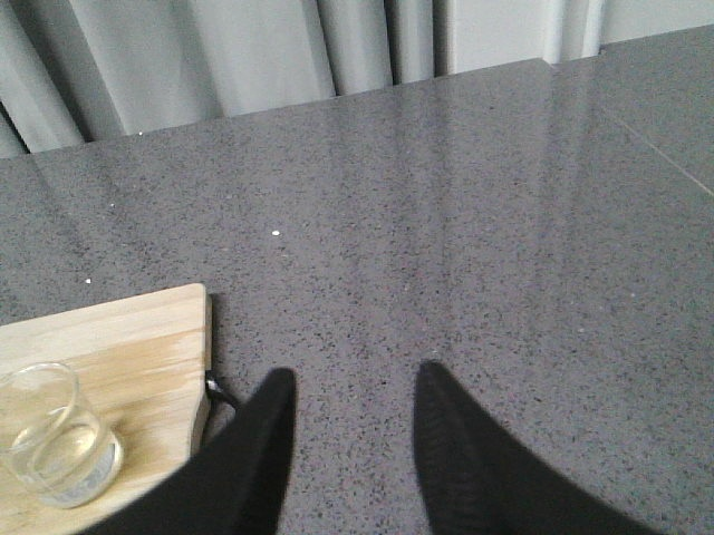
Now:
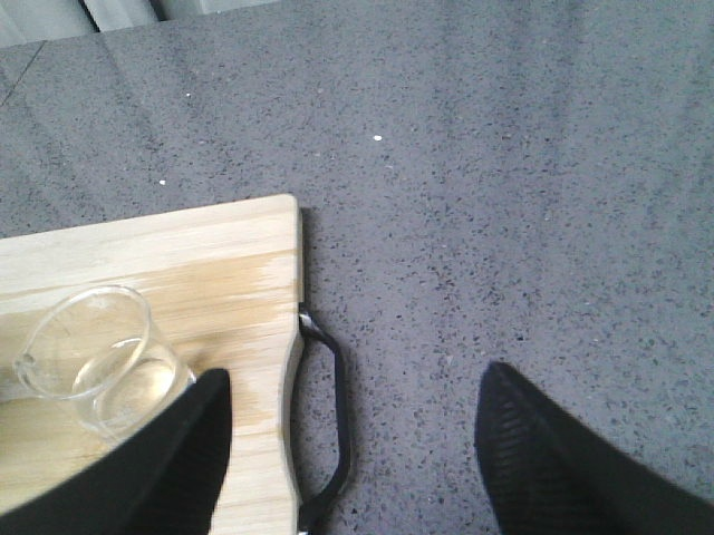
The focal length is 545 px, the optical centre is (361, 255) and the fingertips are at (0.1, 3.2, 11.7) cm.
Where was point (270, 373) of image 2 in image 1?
[180, 429]
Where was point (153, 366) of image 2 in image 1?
[79, 430]
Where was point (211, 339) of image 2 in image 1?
[129, 407]
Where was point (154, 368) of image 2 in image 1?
[80, 432]
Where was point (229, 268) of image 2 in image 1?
[145, 347]
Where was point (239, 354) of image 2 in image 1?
[153, 417]
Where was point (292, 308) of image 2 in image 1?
[200, 375]
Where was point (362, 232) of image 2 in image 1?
[261, 310]
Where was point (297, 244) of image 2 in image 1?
[205, 323]
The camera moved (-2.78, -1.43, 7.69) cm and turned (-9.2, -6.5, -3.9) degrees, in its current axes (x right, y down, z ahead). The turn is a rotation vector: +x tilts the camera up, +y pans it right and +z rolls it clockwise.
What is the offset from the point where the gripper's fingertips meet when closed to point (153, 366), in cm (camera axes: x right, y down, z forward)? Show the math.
In image 1: (79, 430)
Lens distortion: small
With the camera's turn undone = (79, 430) rotated by (9.2, 6.5, 3.9) degrees = (154, 316)
Disparity in y = 316 - 366 = -50 px
Pixels from centre = 316 - 255 = 61 px
Depth = (focal length · move down - pixels from centre · move ahead) / disparity = (545 · (-1.43) - 61 · 7.69) / (-50) = (-779.35 - 469.09) / (-50) = -1248.44 / (-50) = 25.0 cm
Right of the camera = (x - centre x) · depth / focal length = (153 - 361) · 25.0 / 545 = -9.5 cm
Down from the camera = (y - centre y) · depth / focal length = (366 - 255) · 25.0 / 545 = 5.1 cm
From the fingertips = (right, down, depth) - fingertips = (-9.5, 5.1, 25.0) - (0.1, 3.2, 11.7) = (-9.6, 1.9, 13.3) cm
Between the fingers? no
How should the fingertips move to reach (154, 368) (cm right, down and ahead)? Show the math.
In image 1: (80, 432)
Lens distortion: small
With the camera's turn undone = (80, 432) rotated by (9.2, 6.5, 3.9) degrees = (155, 317)
Disparity in y = 317 - 368 = -51 px
Pixels from centre = 317 - 255 = 62 px
Depth = (focal length · move down - pixels from centre · move ahead) / disparity = (545 · (-1.43) - 62 · 7.69) / (-51) = (-779.35 - 476.78) / (-51) = -1256.13 / (-51) = 24.6 cm
Right of the camera = (x - centre x) · depth / focal length = (154 - 361) · 24.6 / 545 = -9.3 cm
Down from the camera = (y - centre y) · depth / focal length = (368 - 255) · 24.6 / 545 = 5.1 cm
From the fingertips = (right, down, depth) - fingertips = (-9.3, 5.1, 24.6) - (0.1, 3.2, 11.7) = (-9.4, 1.9, 12.9) cm
Between the fingers? no
